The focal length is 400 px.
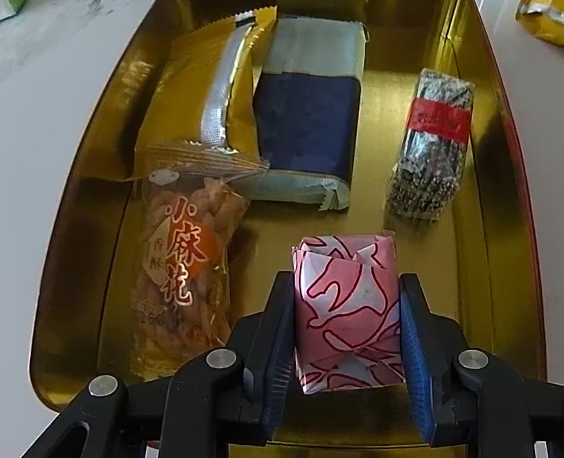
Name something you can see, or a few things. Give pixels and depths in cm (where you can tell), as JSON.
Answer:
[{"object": "gold tray", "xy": [504, 157], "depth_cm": 14.0}, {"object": "twisted-dough bag", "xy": [189, 254], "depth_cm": 14.9}, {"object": "red band", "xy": [439, 121]}, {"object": "pink-patterned snack packet", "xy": [347, 311], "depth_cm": 10.1}]

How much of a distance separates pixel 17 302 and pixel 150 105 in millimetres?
136

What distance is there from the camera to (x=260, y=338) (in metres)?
0.088

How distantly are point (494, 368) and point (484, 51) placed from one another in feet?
0.491

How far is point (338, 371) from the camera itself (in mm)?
100

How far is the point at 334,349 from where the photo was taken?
9.9 cm

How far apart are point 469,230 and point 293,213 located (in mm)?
84

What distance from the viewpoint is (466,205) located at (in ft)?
0.577

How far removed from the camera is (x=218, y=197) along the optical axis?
0.514 ft

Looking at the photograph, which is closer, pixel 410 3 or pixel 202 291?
pixel 202 291

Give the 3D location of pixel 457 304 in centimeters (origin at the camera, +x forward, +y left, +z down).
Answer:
(16.2, -7.7, 3.6)

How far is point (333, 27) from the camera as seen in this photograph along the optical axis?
8.06 inches

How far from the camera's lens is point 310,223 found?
18.4cm

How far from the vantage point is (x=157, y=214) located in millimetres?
157

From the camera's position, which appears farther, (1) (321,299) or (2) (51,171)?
(2) (51,171)

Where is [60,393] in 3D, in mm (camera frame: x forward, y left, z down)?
(130, 90, 67)

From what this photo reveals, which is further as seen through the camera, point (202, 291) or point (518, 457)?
point (202, 291)

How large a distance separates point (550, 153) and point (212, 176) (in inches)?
7.12
